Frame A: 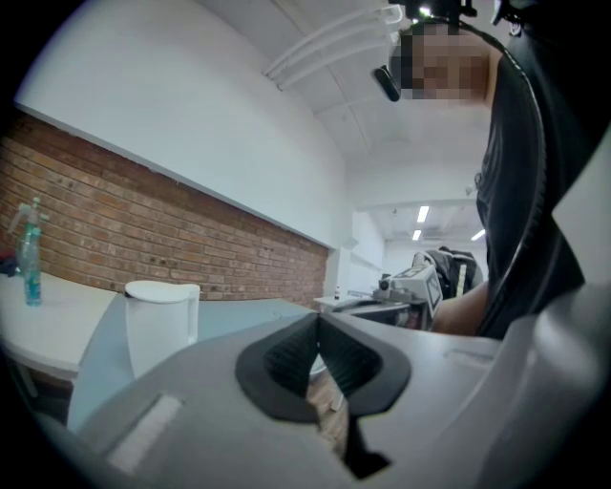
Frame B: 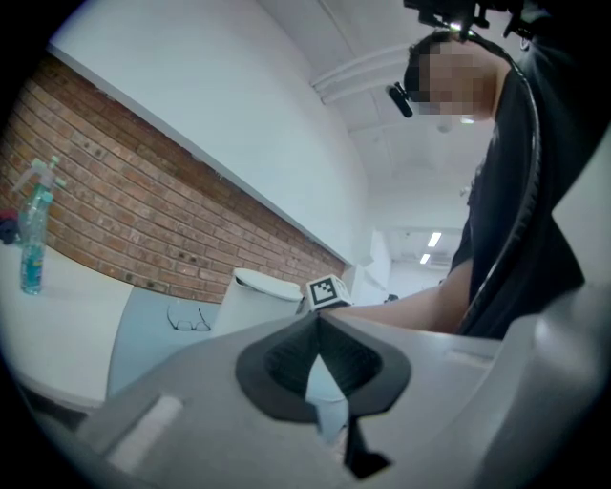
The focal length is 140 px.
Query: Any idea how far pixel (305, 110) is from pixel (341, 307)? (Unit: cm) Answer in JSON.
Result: {"value_cm": 144}
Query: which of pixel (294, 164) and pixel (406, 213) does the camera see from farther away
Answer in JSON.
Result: {"value": "pixel (406, 213)"}
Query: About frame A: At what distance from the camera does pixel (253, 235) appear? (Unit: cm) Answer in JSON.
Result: {"value_cm": 109}
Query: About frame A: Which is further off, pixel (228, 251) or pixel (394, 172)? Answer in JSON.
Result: {"value": "pixel (394, 172)"}
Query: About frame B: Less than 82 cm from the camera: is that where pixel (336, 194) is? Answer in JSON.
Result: {"value": false}
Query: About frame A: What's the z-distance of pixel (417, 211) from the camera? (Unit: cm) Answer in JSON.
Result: {"value_cm": 341}
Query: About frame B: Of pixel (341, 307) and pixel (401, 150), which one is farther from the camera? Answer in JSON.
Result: {"value": "pixel (401, 150)"}
